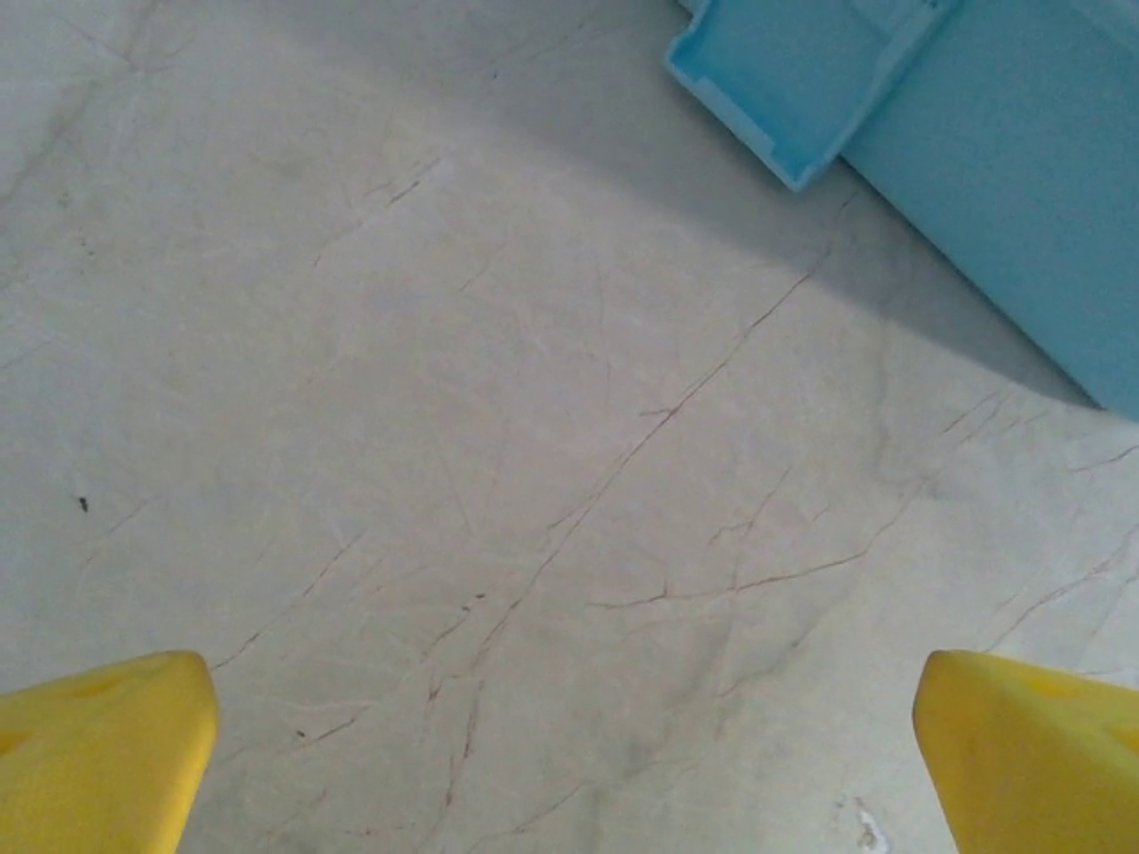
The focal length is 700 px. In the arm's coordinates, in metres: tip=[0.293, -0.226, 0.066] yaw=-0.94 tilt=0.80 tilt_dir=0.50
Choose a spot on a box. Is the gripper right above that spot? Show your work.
Box: pixel (1015, 178)
Going straight down, the gripper lands at: (533, 688)
Gap right in the picture: about 0.085 m
Gap up in the picture: about 0.088 m
Picture right, in the arm's axes = (cos(yaw), sin(yaw)) = (cos(-0.94), sin(-0.94)) = (0.590, -0.808)
Picture up, in the arm's axes = (-sin(yaw), cos(yaw)) = (0.808, 0.590)
Move = gap right * picture right + gap up * picture up = 0.085 * (0.590, -0.808) + 0.088 * (0.808, 0.590) = (0.121, -0.017) m
New position = tip + move = (0.293, -0.226) + (0.121, -0.017) = (0.414, -0.243) m
Length of the move = sqrt(0.121^2 + (-0.017)^2) = 0.122 m
Lined up (within 0.02 m)? 0.122 >= 0.02, so no
